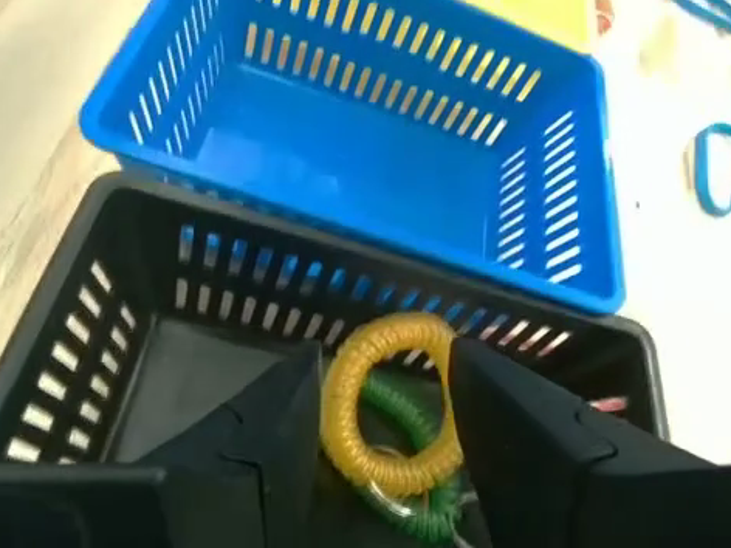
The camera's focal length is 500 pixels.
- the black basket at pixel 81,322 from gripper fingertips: 7.3 cm
